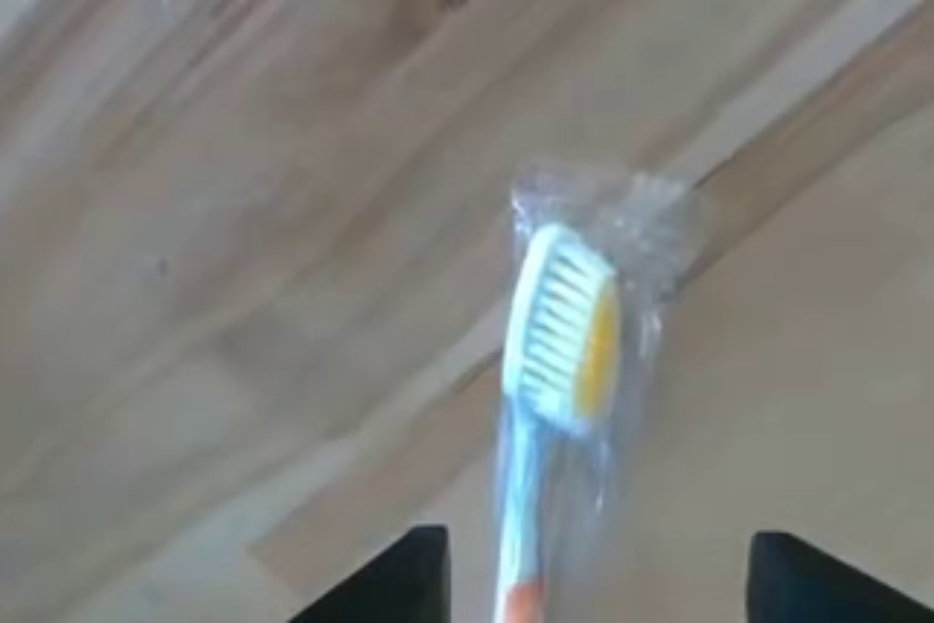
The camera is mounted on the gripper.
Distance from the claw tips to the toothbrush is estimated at 5.3 centimetres.
